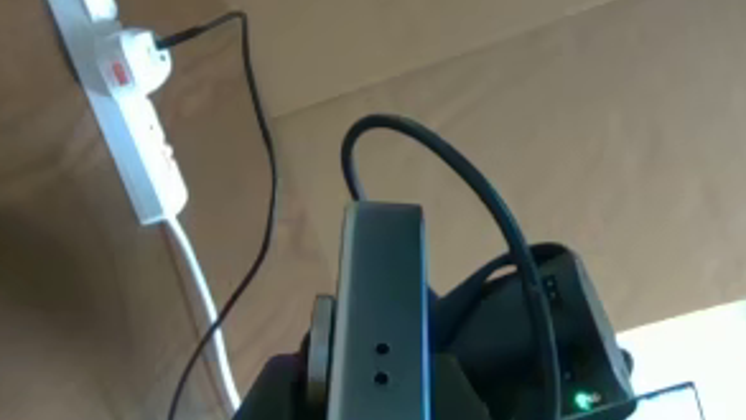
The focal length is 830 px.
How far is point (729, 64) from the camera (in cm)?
98.4
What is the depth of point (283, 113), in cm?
110.1
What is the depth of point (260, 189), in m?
0.96
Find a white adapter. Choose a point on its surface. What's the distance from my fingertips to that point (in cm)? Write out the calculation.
Where the fingertips would meet: pixel (356, 401), depth ≈ 9.5 cm
White adapter: pixel (118, 57), depth ≈ 62.8 cm
Ahead = object depth − fingertip depth = 62.8 − 9.5 = 53.3 cm
Right of the fingertips ≈ -18.6 cm
Down from the fingertips ≈ -7.2 cm
Distance = √(ahead² + right² + down²) = √(53.3² + (-18.6)² + (-7.2)²) = 56.9 cm
